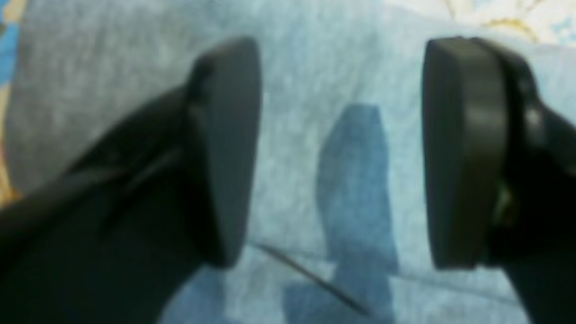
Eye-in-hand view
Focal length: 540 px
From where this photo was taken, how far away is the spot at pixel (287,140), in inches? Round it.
It's roughly 7 inches from the lens.
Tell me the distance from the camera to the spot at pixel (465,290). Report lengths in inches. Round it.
Its depth is about 7 inches.
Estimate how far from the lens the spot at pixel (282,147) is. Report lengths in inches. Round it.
That's 7 inches.
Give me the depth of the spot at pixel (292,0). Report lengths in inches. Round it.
Around 7 inches.
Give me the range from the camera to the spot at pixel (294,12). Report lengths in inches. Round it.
7 inches or so.
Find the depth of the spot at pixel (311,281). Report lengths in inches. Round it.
About 7 inches from the camera.
